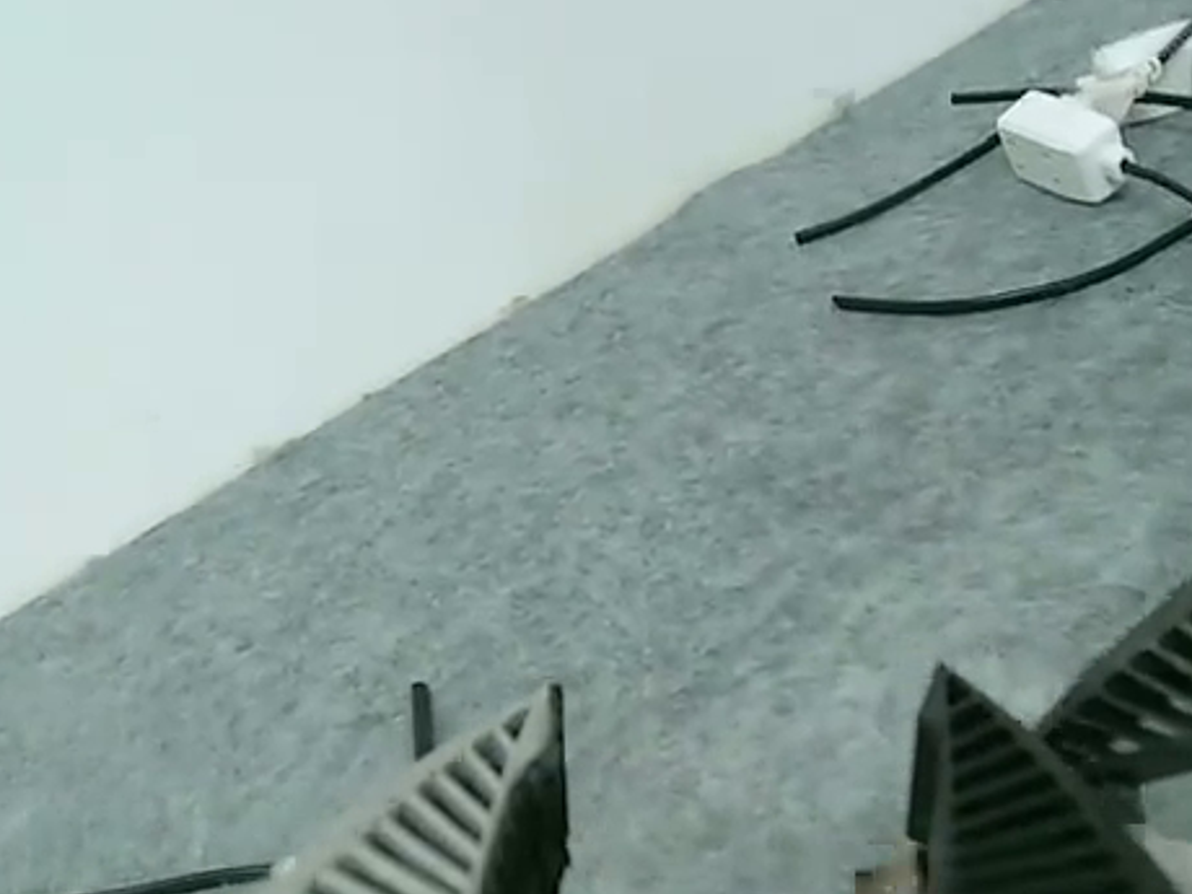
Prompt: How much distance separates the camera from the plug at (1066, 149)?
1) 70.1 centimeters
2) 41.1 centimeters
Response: 2

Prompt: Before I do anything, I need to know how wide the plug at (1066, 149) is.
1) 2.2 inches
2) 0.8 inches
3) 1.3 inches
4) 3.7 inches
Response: 3

